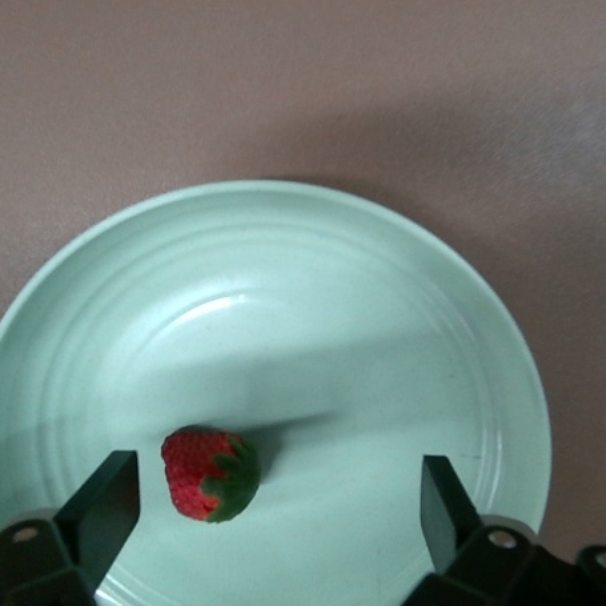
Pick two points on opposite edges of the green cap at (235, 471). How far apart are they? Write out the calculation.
True span ~ 2.7 cm
Edges: (214, 521), (248, 444)
Span in the image = sqrt((248 - 214)**2 + (521 - 444)**2) = 84 px
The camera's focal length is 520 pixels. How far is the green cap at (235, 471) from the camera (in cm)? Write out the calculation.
Distance = focal length * true span / span in the image = 520 * 2.7 / 84 = 16.7 cm
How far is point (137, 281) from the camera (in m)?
0.179
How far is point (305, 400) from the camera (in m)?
0.194
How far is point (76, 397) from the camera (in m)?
0.187
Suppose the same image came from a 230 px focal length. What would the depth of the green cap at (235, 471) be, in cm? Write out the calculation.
Distance = focal length * true span / span in the image = 230 * 2.7 / 84 = 7.4 cm
